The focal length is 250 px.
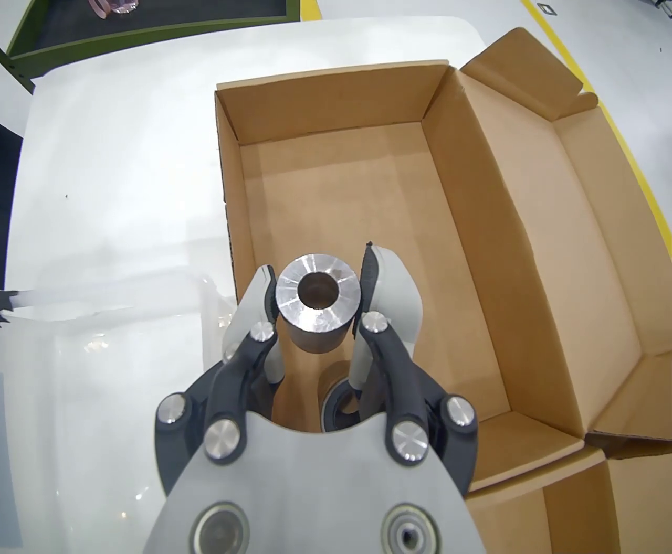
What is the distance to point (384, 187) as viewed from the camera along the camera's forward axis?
0.25 m

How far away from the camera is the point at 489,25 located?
1.15 m

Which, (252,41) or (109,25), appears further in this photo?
(109,25)

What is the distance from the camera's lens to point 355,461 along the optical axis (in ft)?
0.17

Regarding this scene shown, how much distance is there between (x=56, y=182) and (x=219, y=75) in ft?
0.69

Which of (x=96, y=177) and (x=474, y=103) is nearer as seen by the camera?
(x=474, y=103)

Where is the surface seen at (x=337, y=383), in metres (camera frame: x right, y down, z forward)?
(0.005, 0.072, 0.149)

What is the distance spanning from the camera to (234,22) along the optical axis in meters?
0.48

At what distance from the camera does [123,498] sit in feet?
0.60

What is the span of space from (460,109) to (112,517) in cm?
46.0

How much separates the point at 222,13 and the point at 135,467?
2.740ft

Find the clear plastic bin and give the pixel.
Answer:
(104, 336)

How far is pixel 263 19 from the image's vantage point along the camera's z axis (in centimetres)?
49.7

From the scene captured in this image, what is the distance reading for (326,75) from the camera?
0.20 metres

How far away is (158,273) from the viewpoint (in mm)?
227

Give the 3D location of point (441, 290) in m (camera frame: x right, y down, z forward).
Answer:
(0.105, 0.026, 0.231)

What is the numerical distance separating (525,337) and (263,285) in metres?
0.21

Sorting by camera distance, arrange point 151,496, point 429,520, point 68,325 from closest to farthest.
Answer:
point 429,520 → point 151,496 → point 68,325
